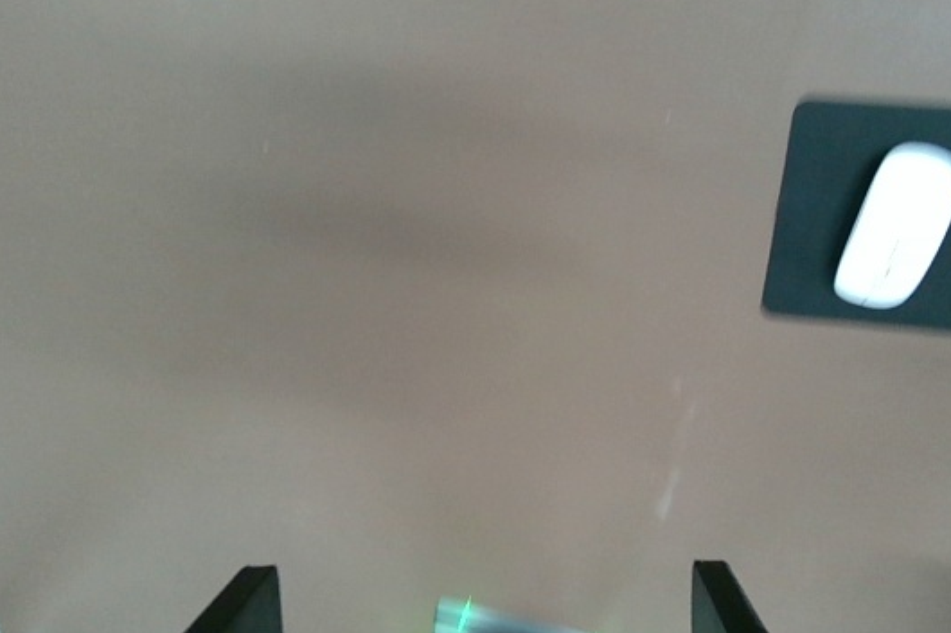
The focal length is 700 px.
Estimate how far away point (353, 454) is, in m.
0.651
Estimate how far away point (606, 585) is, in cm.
66.5
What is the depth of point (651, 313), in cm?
54.8
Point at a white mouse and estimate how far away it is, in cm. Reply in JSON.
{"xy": [914, 195], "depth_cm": 46.5}
